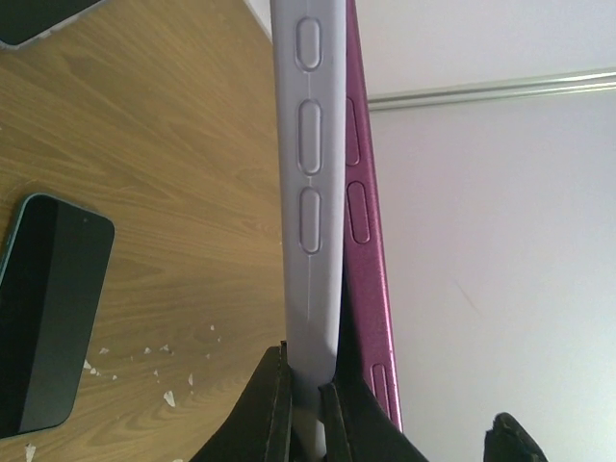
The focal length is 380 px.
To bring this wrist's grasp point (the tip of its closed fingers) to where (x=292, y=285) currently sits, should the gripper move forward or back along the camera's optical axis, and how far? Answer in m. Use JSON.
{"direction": "back", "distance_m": 0.023}

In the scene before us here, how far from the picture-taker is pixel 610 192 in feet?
2.219

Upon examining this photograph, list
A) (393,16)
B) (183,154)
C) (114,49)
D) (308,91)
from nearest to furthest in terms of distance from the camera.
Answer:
(308,91) < (114,49) < (183,154) < (393,16)

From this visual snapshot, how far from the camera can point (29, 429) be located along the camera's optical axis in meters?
0.231

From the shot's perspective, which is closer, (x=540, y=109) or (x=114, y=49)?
(x=114, y=49)

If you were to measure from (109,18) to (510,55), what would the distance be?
0.646 m

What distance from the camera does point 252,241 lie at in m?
0.533

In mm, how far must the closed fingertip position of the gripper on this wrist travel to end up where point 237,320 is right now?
413

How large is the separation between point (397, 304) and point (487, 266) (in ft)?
0.616

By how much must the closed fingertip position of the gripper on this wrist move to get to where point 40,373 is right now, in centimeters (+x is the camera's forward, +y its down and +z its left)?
(14.2, 5.4, 17.0)

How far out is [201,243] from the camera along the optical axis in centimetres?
41.6

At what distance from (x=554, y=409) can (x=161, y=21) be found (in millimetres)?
830

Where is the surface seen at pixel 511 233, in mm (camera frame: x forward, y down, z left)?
(720, -3, -393)

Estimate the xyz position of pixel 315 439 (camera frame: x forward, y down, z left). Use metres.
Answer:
(0.080, 0.044, -0.002)

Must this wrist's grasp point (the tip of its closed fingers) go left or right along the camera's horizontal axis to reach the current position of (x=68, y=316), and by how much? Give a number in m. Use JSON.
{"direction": "left", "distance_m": 0.162}

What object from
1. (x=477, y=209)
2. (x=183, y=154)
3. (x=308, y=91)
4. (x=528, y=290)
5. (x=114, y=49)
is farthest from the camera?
(x=477, y=209)

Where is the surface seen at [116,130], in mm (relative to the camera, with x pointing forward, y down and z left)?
(304, -85, 154)

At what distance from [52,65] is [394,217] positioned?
2.140ft

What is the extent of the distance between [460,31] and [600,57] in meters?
0.276

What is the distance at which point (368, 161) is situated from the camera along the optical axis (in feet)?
0.275

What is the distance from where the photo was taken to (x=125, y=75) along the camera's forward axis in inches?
12.32

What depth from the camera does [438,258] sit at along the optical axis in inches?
29.76

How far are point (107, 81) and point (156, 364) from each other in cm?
24.7

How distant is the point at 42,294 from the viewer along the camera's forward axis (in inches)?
9.37

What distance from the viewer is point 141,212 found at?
331mm

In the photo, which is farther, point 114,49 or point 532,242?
point 532,242

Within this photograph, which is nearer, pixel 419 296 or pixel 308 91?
pixel 308 91
